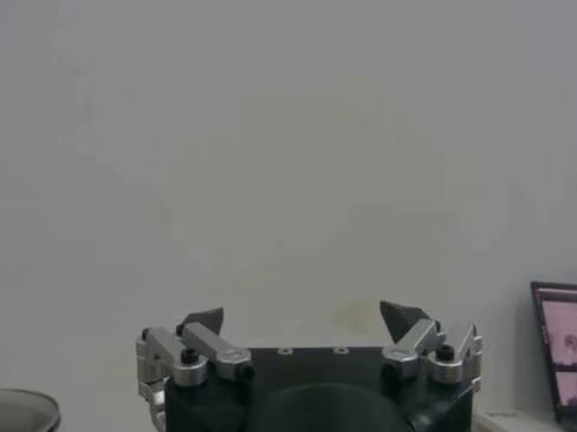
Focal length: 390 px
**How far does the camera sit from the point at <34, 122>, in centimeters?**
68.8 centimeters.

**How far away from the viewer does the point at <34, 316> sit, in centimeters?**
66.1 centimeters.

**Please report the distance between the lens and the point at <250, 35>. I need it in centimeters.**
73.7 centimeters.

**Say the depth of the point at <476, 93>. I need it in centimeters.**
79.8 centimeters.

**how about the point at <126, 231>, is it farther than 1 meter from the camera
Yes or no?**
No.

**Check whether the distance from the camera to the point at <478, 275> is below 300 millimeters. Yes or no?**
No.

